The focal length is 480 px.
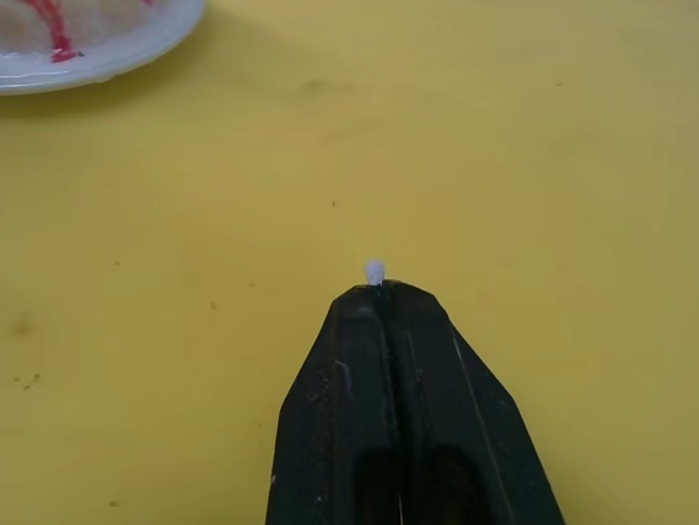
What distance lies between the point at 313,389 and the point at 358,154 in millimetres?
115

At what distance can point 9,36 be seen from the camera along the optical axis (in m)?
0.145

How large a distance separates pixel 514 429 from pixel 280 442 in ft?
0.102

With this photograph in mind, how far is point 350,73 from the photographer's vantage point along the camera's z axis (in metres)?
0.198

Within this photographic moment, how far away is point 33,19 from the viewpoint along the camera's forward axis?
142 millimetres

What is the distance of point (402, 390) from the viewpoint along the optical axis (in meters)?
0.066

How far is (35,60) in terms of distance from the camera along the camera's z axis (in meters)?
0.150

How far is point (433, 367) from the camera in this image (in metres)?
0.069

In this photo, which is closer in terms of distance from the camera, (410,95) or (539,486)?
(539,486)

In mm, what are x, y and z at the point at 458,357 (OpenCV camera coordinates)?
(16, 14, 72)

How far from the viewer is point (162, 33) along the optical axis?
167mm

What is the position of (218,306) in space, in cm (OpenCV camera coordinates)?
(-3.4, 1.1, 12.2)

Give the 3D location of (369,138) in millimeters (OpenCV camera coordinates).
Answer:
(7, -46, 174)

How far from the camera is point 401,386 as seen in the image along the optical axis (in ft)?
0.219

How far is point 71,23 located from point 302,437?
0.509ft

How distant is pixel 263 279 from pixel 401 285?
51mm

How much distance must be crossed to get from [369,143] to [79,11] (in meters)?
0.105

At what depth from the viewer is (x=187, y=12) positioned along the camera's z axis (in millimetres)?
175
